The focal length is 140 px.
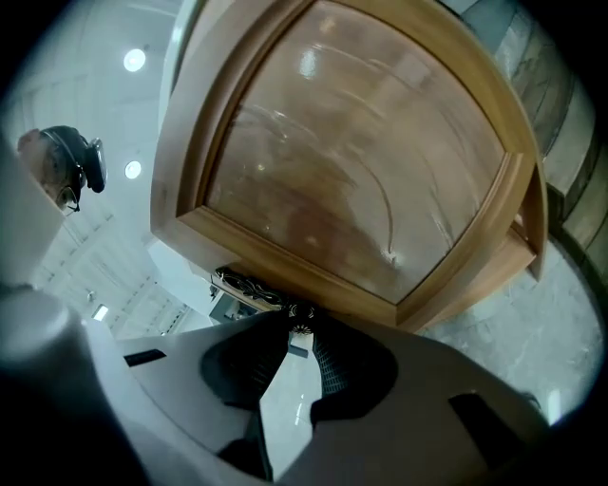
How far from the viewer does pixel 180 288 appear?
7.880 ft

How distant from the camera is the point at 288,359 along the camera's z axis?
3.619 feet

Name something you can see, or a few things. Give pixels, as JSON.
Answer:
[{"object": "door panel", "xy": [351, 161]}]

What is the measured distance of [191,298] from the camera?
239.2 centimetres
